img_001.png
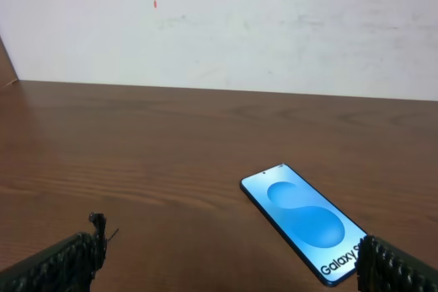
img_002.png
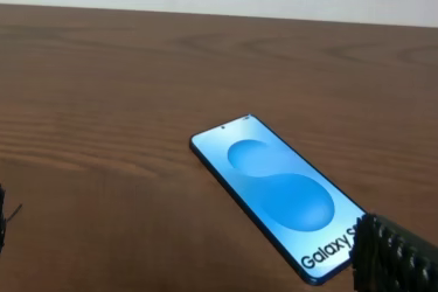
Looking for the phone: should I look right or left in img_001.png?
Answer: right
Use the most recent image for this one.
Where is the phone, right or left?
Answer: right
